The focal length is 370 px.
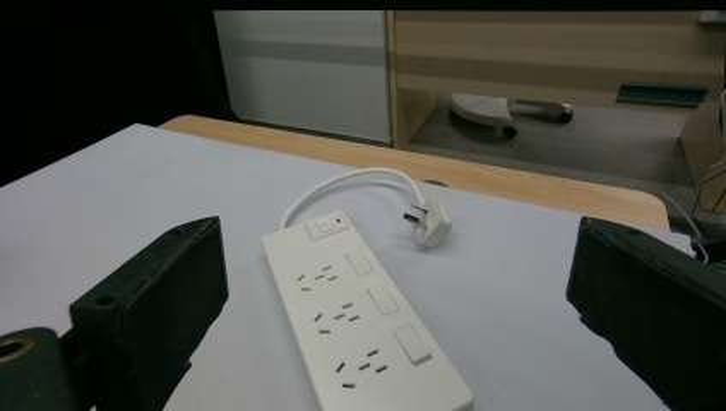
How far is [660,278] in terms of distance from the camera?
0.070 m

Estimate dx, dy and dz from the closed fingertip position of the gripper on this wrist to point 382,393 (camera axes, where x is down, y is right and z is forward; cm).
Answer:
(10.8, 0.4, 11.3)

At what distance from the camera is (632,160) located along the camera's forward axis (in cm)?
153.8

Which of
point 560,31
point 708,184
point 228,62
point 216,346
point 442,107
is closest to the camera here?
point 216,346

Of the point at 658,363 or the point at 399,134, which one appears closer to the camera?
the point at 658,363

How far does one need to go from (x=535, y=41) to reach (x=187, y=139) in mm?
1134

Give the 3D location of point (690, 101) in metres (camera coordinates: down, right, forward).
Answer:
(-0.312, 0.992, 1.116)

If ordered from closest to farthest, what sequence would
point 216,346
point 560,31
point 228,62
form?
point 216,346
point 560,31
point 228,62

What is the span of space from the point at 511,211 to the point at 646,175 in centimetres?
143.0

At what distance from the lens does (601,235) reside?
8.4 cm

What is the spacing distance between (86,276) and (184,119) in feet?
1.438

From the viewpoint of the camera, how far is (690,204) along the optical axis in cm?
129.8

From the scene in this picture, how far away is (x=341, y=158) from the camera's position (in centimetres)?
54.3

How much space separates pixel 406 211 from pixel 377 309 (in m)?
0.151

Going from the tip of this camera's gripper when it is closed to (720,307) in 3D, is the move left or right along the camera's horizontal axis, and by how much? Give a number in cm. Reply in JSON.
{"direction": "right", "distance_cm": 4.9}

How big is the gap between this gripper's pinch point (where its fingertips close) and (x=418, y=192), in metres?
0.281

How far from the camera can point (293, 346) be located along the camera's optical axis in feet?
0.929

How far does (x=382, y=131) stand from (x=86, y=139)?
106.1cm

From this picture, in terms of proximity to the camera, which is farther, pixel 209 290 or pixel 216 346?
pixel 216 346

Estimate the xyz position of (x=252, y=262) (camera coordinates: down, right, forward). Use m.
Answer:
(0.056, -0.106, 0.359)

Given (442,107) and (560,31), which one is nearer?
(560,31)

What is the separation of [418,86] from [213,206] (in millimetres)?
1208

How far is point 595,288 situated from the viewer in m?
0.086

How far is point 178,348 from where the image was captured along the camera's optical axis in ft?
0.240

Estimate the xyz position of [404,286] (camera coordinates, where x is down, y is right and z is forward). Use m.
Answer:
(0.070, 0.037, 0.321)

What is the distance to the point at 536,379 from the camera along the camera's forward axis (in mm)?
248

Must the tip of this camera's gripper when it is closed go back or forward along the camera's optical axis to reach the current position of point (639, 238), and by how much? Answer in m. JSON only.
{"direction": "back", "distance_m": 0.031}
